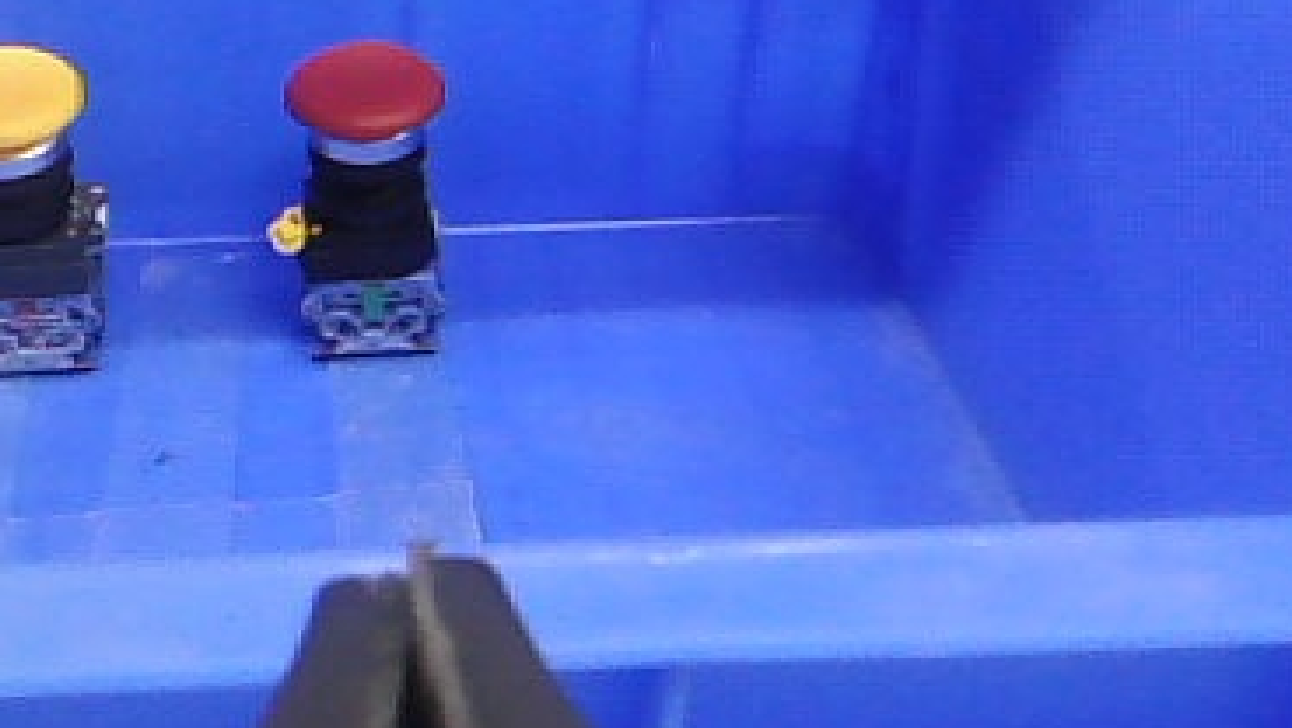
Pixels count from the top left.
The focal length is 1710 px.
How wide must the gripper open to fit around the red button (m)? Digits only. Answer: 0.036
